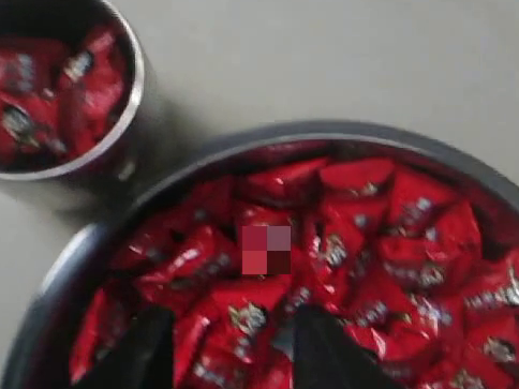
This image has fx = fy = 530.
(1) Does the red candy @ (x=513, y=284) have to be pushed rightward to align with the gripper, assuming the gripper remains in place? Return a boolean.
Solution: False
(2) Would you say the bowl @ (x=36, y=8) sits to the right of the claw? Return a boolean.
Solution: False
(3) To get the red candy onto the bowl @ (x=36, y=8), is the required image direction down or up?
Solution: up
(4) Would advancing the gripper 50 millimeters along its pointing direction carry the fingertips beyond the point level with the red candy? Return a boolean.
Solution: False
